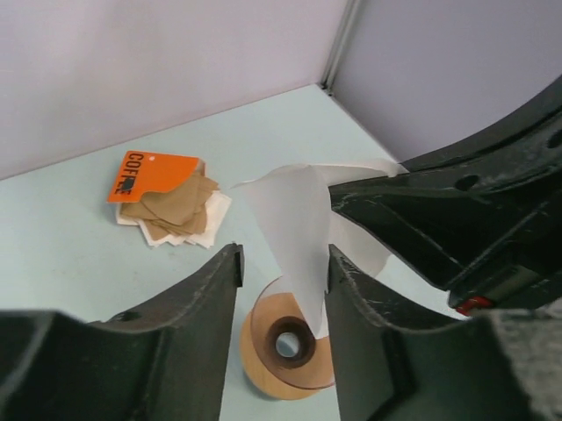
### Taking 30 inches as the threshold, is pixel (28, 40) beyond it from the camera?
No.

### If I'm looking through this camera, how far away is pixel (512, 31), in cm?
59.6 centimetres.

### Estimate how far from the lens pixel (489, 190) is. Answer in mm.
128 millimetres.

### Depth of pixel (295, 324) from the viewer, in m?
0.415 metres.

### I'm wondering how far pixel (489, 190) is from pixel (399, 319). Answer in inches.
3.3 inches.

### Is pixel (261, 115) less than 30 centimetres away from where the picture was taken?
No.

